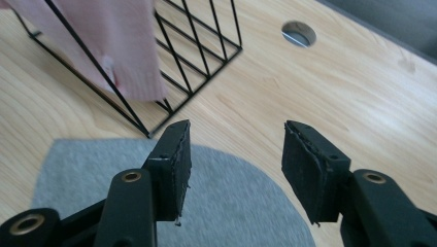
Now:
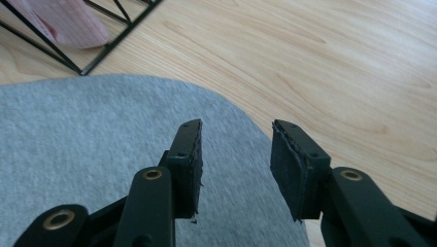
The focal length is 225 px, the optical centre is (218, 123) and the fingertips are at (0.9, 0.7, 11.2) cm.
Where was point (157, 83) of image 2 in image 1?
[212, 155]
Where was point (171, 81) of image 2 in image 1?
[224, 155]
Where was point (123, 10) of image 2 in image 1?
[186, 81]
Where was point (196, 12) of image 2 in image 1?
[244, 89]
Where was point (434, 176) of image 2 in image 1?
out of view
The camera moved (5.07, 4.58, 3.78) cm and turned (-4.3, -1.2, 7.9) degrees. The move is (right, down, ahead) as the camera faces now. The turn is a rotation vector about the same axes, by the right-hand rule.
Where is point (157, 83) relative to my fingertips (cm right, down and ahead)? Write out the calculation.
In image 1: (212, 155)
Lens distortion: small
With the camera's turn undone = (212, 155) rotated by (4.3, 1.2, -7.9) degrees = (220, 138)
Parallax in x = 220 - 157 = 63 px
Pixels from centre = 220 - 218 = 2 px
Depth = (focal length · move right - pixels from centre · move ahead) / parallax = (225 · 5.07 - 2 · 3.78) / 63 = (1140.75 - 7.56) / 63 = 1133.19 / 63 = 18.0 cm
Right of the camera = (x - centre x) · depth / focal length = (157 - 218) · 18.0 / 225 = -4.9 cm
Down from the camera = (y - centre y) · depth / focal length = (83 - 123) · 18.0 / 225 = -3.2 cm
From the fingertips = (right, down, depth) - fingertips = (-4.9, -3.2, 18.0) - (0.9, 0.7, 11.2) = (-5.8, -3.9, 6.8) cm
Between the fingers? no
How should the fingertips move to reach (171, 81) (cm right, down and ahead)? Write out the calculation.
In image 1: (224, 155)
Lens distortion: small
With the camera's turn undone = (224, 155) rotated by (4.3, 1.2, -7.9) degrees = (232, 137)
Parallax in x = 232 - 171 = 61 px
Pixels from centre = 232 - 218 = 14 px
Depth = (focal length · move right - pixels from centre · move ahead) / parallax = (225 · 5.07 - 14 · 3.78) / 61 = (1140.75 - 52.92) / 61 = 1087.83 / 61 = 17.8 cm
Right of the camera = (x - centre x) · depth / focal length = (171 - 218) · 17.8 / 225 = -3.7 cm
Down from the camera = (y - centre y) · depth / focal length = (81 - 123) · 17.8 / 225 = -3.3 cm
From the fingertips = (right, down, depth) - fingertips = (-3.7, -3.3, 17.8) - (0.9, 0.7, 11.2) = (-4.6, -4.0, 6.6) cm
Between the fingers? no
